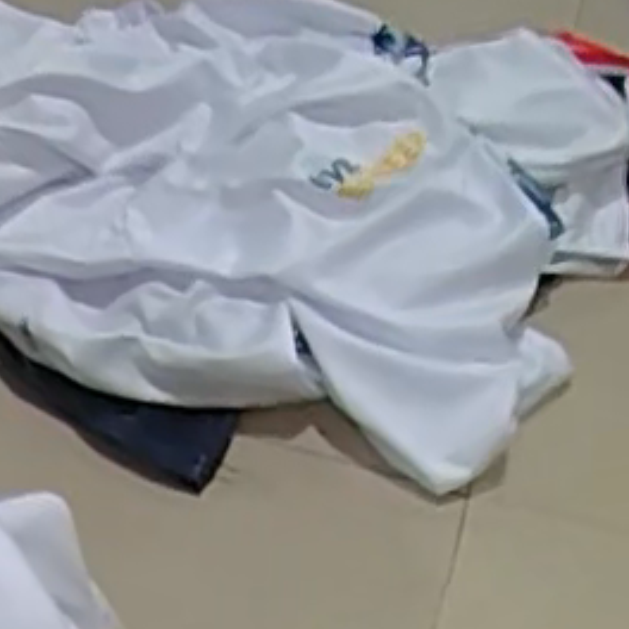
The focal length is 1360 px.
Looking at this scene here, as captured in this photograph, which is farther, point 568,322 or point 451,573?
point 568,322

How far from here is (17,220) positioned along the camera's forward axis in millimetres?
783

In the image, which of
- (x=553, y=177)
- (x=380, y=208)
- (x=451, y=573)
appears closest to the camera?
(x=451, y=573)

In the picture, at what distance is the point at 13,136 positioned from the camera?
0.785 m

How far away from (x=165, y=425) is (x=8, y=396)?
0.283 feet

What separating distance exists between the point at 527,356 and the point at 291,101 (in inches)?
8.06

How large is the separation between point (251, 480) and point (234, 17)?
1.130ft

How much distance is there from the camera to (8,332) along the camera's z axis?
0.733 m

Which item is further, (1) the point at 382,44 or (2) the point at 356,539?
(1) the point at 382,44

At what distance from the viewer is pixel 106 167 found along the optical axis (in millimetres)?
816

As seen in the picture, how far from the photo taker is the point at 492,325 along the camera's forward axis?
29.53 inches

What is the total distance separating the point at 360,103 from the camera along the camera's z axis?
0.810 meters

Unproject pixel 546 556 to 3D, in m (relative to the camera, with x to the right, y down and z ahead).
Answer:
(0.115, 0.120, 0.683)

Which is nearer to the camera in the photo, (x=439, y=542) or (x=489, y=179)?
(x=439, y=542)

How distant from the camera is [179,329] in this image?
736 millimetres

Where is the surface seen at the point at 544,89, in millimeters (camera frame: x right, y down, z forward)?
(140, -137, 860)

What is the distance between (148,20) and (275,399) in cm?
32.3

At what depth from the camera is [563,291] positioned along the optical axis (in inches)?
32.57

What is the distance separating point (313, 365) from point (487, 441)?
0.100 metres

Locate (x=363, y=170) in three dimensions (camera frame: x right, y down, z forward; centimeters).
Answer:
(2.7, -8.1, 77.7)

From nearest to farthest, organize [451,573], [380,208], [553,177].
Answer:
[451,573], [380,208], [553,177]

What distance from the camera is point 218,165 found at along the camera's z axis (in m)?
0.796

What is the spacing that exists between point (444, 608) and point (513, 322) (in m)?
0.183
